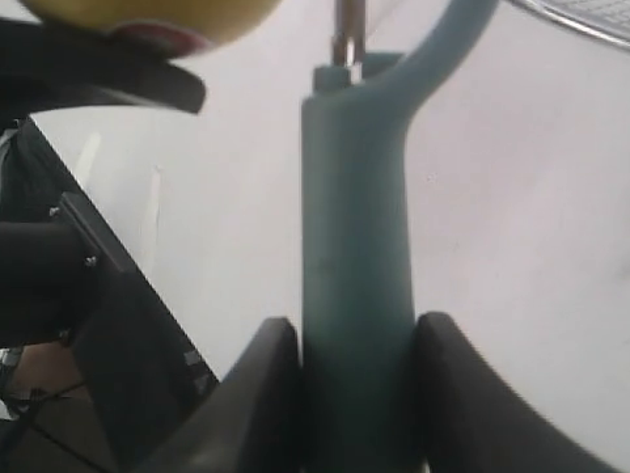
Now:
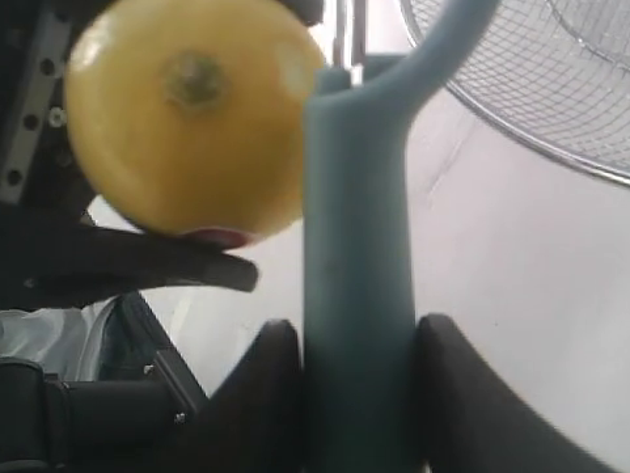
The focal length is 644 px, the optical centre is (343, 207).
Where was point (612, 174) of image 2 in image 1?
[576, 23]
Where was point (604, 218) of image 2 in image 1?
[554, 74]
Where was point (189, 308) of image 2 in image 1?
[98, 150]
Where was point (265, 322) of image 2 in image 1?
on the gripper
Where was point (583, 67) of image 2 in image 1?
out of view
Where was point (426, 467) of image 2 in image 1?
on the gripper
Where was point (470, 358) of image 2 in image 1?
on the gripper
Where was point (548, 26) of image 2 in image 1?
out of view
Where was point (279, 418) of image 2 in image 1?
on the gripper
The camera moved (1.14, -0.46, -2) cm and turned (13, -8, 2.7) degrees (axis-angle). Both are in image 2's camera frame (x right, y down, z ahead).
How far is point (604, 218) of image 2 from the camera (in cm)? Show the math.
In image 1: (554, 74)
Lens distortion: small
With the camera's turn undone = (554, 74) rotated by (-13, 8, -2.7) degrees = (650, 207)
Disparity in x = 650 - 604 = 46 px
Pixels from centre = 650 - 343 = 307 px
Depth = (focal length · move right - pixels from centre · move ahead) / disparity = (644 · 1.14 - 307 · (-2)) / 46 = (734.16 - (-614)) / 46 = 1348.16 / 46 = 29.3 cm
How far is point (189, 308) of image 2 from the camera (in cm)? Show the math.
In image 1: (98, 150)
Lens distortion: small
With the camera's turn undone = (98, 150) rotated by (-13, 8, -2.7) degrees = (196, 306)
Disparity in x = 196 - 189 = 7 px, too small to triangulate
Depth by eye ≈ 56.8 cm
